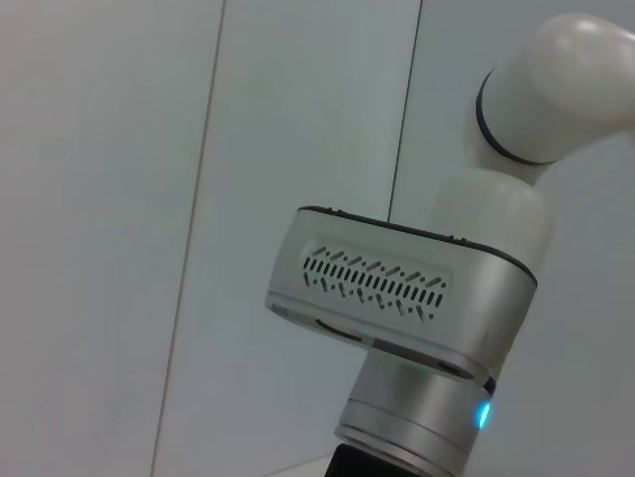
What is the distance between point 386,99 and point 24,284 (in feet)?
1.852

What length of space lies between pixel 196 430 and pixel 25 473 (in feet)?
0.627

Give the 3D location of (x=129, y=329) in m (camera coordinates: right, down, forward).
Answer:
(-0.151, 0.073, 0.640)

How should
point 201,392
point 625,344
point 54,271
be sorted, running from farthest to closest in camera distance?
point 625,344, point 201,392, point 54,271

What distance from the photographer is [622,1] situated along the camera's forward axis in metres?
0.912

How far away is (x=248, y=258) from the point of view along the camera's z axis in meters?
0.767

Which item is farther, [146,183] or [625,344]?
[625,344]

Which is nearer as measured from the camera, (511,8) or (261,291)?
(261,291)

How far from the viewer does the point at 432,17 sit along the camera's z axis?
102.1 centimetres

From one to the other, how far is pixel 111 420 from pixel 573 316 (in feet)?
1.762

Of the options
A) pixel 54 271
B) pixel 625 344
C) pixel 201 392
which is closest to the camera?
pixel 54 271

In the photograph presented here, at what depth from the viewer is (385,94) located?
0.979 meters

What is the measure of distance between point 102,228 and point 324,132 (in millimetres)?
330

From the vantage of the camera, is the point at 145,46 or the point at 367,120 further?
the point at 367,120

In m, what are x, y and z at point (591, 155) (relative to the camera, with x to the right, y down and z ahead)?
(0.314, -0.095, 0.921)

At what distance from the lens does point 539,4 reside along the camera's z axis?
95.8 centimetres

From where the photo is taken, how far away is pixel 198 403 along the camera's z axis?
0.734 m

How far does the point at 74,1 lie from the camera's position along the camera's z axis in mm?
541

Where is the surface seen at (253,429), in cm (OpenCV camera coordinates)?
(-6.6, 19.6, 82.2)

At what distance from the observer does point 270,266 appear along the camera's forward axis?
31.68 inches

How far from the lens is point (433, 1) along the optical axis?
102.1 centimetres

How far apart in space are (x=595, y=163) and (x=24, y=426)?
670 millimetres

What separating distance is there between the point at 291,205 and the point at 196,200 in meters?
0.157
